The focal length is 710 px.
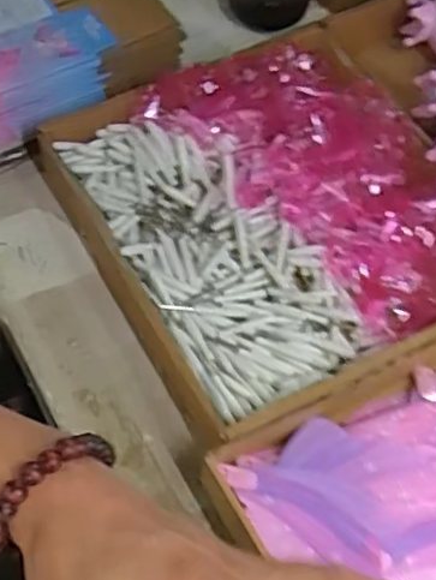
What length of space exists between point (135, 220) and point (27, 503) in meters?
0.47

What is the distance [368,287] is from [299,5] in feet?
1.23

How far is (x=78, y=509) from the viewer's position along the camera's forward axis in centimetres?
24.8

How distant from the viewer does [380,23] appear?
87.1 centimetres

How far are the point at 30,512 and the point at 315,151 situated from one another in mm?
582

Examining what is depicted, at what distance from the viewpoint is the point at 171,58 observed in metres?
0.80

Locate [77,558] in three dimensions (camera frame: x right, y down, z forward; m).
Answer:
(-0.049, 0.094, 0.236)

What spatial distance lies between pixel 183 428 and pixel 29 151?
0.35m

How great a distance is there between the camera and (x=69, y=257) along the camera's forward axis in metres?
0.70

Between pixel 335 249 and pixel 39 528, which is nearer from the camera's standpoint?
pixel 39 528

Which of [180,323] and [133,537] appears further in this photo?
[180,323]

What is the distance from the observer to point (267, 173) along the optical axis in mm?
750

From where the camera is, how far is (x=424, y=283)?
71.2cm

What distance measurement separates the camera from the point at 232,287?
2.262 ft

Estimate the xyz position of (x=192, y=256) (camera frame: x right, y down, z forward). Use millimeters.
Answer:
(-26, -31, 701)

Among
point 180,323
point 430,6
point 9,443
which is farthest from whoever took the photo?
point 430,6

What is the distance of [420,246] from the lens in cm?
70.5

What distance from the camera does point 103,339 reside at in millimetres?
662

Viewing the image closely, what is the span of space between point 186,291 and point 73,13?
1.151 feet

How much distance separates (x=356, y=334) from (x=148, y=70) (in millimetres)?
368

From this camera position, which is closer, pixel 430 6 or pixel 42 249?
pixel 42 249

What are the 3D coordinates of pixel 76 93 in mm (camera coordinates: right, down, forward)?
(-154, -209, 772)

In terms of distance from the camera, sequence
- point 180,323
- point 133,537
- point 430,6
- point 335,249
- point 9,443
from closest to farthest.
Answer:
point 133,537, point 9,443, point 180,323, point 335,249, point 430,6
